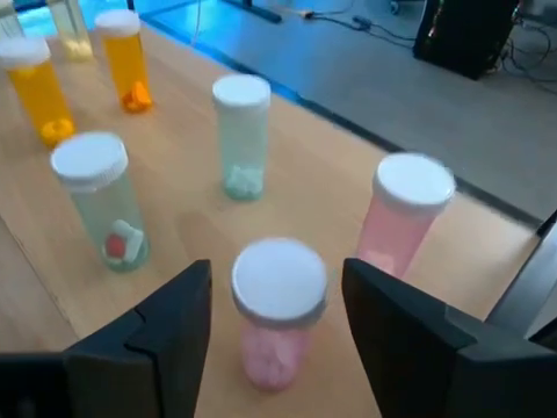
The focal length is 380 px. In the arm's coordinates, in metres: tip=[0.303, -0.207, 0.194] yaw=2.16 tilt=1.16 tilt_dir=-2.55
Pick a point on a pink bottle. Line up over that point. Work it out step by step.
Pink bottle: pixel (274, 308)
Where the gripper would land: (283, 273)
Error right in the picture ≈ -0.004 m
Error up in the picture ≈ -0.014 m
Picture right, in the arm's axes = (cos(yaw), sin(yaw)) = (cos(2.16), sin(2.16)) = (-0.556, 0.831)
Picture up, in the arm's axes = (-sin(yaw), cos(yaw)) = (-0.831, -0.556)
Move = error right × picture right + error up × picture up = -0.004 × (-0.556, 0.831) + (-0.014) × (-0.831, -0.556) = (0.014, 0.004) m
New position = tip + move = (0.303, -0.207) + (0.014, 0.004) = (0.317, -0.203) m
Length of the move = √(0.014² + 0.004²) = 0.015 m
Lined up before the move (within 0.02 m)? 0.015 < 0.02, so yes
